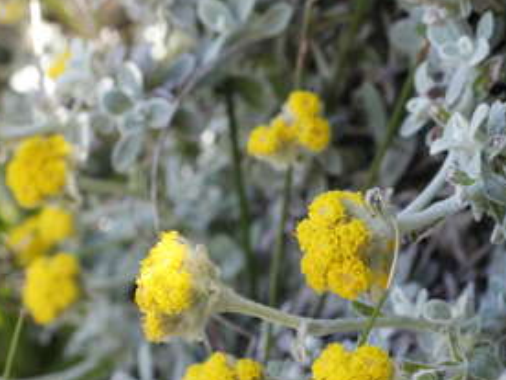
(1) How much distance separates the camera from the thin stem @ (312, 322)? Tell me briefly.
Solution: Around 28.1 cm.
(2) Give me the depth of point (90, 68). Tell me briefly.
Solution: 34.9 cm.
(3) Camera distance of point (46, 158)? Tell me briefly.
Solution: Maybe 35.3 cm.
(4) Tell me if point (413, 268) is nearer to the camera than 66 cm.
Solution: yes
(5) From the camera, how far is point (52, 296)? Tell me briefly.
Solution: Close to 37.8 cm.
